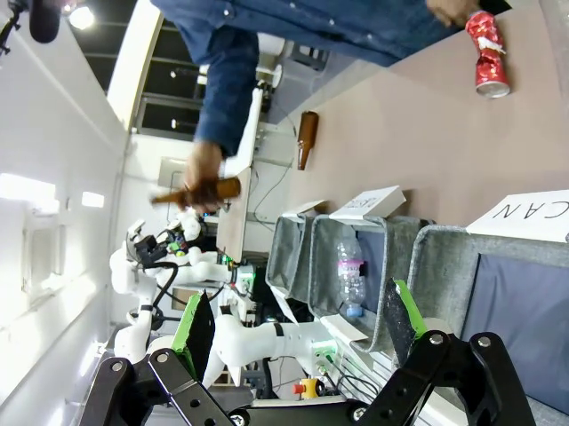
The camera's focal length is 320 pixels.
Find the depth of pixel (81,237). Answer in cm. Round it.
354 cm.
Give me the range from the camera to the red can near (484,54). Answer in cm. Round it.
35 cm.
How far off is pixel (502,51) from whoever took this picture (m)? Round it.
0.34 m.
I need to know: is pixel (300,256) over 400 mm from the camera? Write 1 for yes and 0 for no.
1
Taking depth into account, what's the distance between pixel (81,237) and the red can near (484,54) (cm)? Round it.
430 cm.
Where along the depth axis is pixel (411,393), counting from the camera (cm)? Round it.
8 cm.
